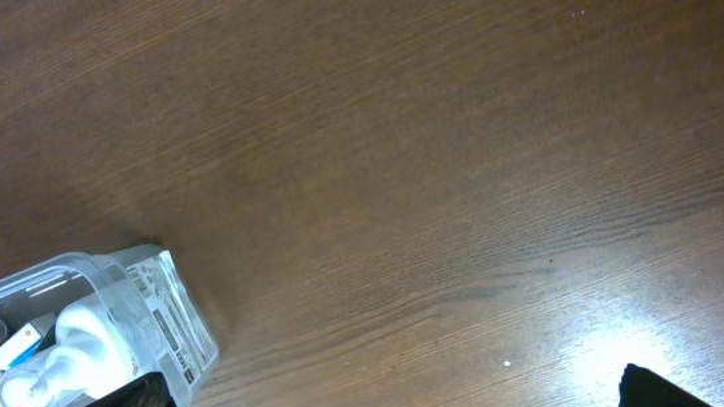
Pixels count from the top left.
<question>How far to go forward till I'm level with the white bottle at (86, 366)?
[1] 4.7 inches [2] 1.0 inches [3] 2.1 inches</question>
<answer>[1] 4.7 inches</answer>
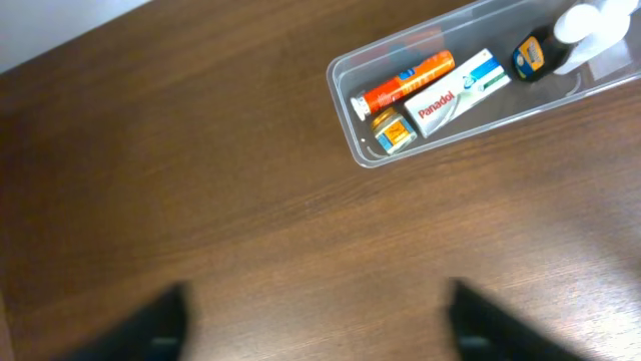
<question>How far to go forward till I'm level with the container at (491, 24)?
[1] 3.8 inches [2] 29.1 inches [3] 14.8 inches [4] 7.6 inches</question>
<answer>[3] 14.8 inches</answer>
